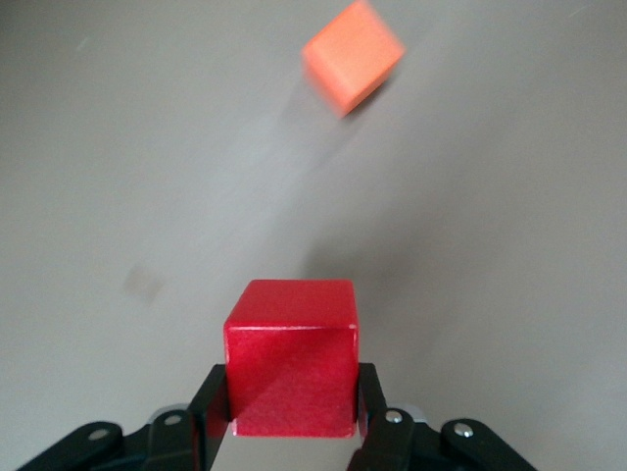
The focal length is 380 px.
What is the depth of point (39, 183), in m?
0.302
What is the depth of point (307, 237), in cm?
31.5
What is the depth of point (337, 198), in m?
0.314
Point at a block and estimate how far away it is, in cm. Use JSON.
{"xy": [290, 329], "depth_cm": 13.6}
